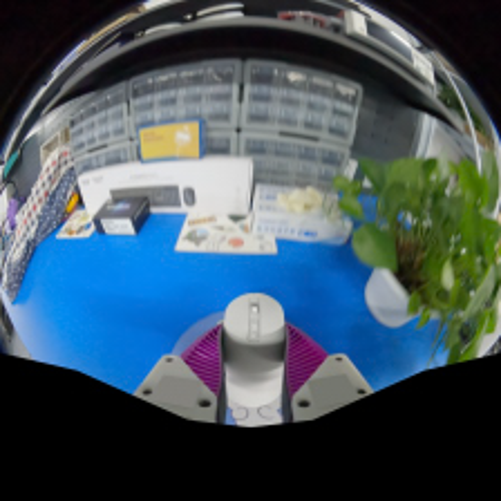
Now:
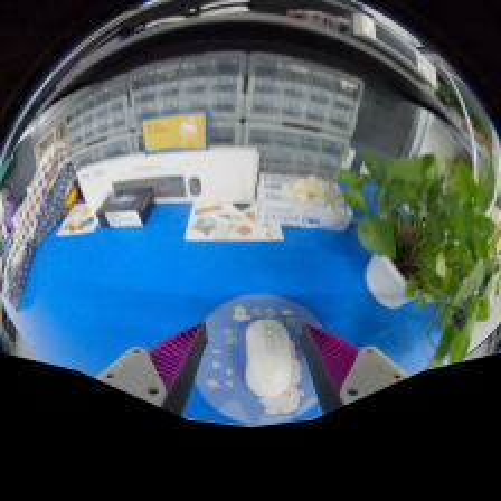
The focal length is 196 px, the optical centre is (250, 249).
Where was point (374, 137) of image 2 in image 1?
[376, 148]
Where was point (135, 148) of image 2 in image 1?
[133, 157]
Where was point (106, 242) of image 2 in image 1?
[102, 249]
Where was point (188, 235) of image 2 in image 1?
[179, 246]
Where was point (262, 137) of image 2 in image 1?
[258, 147]
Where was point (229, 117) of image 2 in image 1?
[224, 126]
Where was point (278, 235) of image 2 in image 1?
[271, 248]
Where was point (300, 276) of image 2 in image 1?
[293, 291]
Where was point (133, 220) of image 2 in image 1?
[126, 228]
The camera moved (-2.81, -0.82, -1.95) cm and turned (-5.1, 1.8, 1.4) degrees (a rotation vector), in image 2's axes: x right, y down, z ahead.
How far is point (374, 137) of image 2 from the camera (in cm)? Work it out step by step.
In image 1: (376, 148)
Lens distortion: too large to triangulate
Depth by eye ≈ 51.3 cm
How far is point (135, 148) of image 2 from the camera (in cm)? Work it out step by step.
In image 1: (133, 157)
Lens distortion: too large to triangulate
Depth by eye ≈ 39.6 cm
